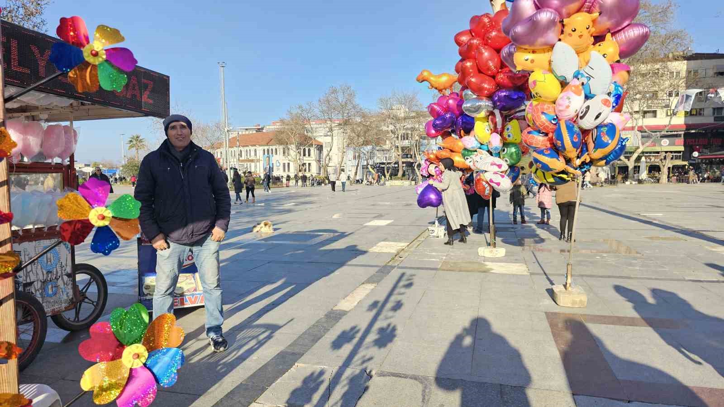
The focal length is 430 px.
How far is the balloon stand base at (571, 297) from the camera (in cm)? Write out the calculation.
Edges: (552, 295), (587, 297)
Actual size ≈ 37.6 cm
Size in the image = √((587 − 552)² + (297 − 295)²) = 35 px
Depth = focal length × actual size ÷ size in the image = 430 × 37.6 ÷ 35 = 461.9 cm
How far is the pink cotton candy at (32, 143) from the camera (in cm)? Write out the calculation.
Edges: (33, 121), (31, 159)
Actual size ≈ 29.2 cm
Size in the image = √((33 − 31)² + (159 − 121)²) = 38 px
Depth = focal length × actual size ÷ size in the image = 430 × 29.2 ÷ 38 = 330.4 cm
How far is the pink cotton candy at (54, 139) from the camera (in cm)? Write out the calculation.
Edges: (54, 124), (51, 159)
Actual size ≈ 29.4 cm
Size in the image = √((54 − 51)² + (159 − 124)²) = 35 px
Depth = focal length × actual size ÷ size in the image = 430 × 29.4 ÷ 35 = 361.2 cm
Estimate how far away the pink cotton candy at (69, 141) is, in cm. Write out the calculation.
Edges: (70, 125), (64, 161)
Actual size ≈ 31.7 cm
Size in the image = √((70 − 64)² + (161 − 125)²) = 36 px
Depth = focal length × actual size ÷ size in the image = 430 × 31.7 ÷ 36 = 378.6 cm
